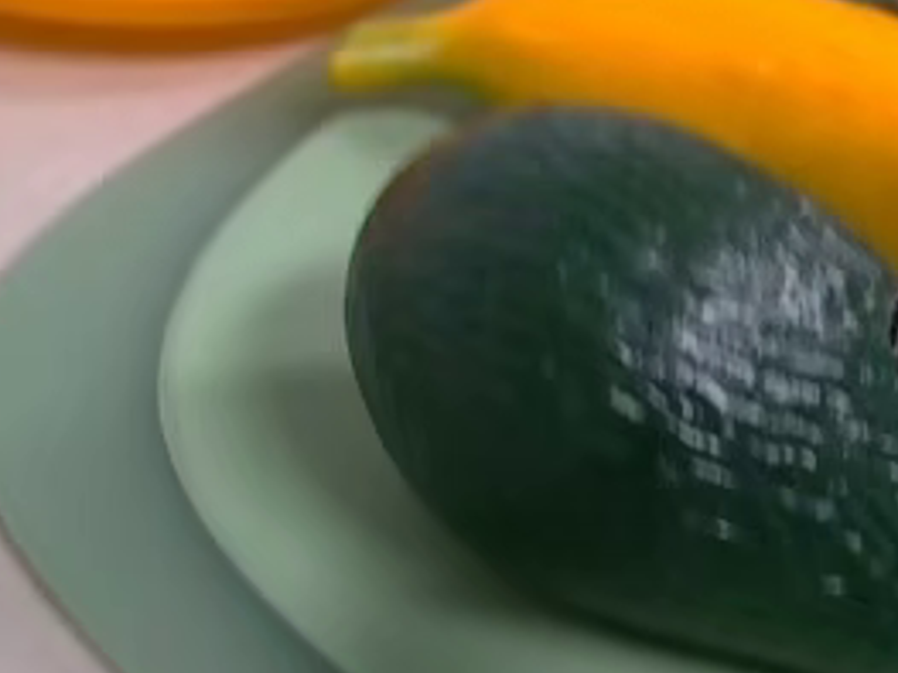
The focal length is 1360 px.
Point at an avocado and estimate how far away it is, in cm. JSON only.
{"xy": [629, 367], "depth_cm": 13.0}
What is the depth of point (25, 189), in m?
0.221
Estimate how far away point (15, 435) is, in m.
0.175
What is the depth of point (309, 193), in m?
0.220
